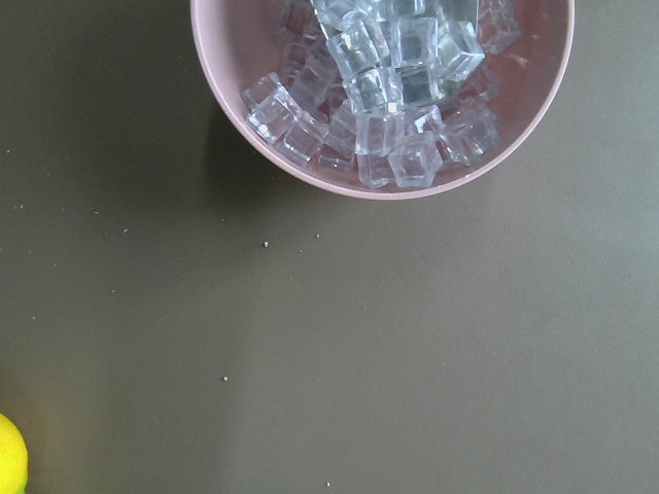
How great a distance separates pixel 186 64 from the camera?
1.115 ft

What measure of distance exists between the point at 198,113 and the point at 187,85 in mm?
21

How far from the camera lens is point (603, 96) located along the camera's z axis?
35.3cm

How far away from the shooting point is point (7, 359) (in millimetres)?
335

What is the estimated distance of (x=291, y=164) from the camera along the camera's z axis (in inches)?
10.30

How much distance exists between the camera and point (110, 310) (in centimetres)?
33.8

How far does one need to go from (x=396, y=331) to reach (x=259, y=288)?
104 millimetres

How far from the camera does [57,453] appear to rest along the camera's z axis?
1.104 ft

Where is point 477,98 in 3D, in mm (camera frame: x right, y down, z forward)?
(91, -92, 296)

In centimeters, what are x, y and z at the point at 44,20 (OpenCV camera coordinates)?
(-20.2, -16.0, 33.5)

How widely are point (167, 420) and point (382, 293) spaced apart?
179 millimetres

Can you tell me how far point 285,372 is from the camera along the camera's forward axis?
344 millimetres

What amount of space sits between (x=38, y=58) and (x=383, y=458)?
0.378 metres

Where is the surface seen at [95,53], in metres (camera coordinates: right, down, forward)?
(-0.167, -0.137, 0.337)

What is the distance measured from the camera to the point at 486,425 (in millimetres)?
350

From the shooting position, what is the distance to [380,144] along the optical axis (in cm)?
27.1

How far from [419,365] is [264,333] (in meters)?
0.116

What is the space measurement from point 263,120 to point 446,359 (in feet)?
0.698
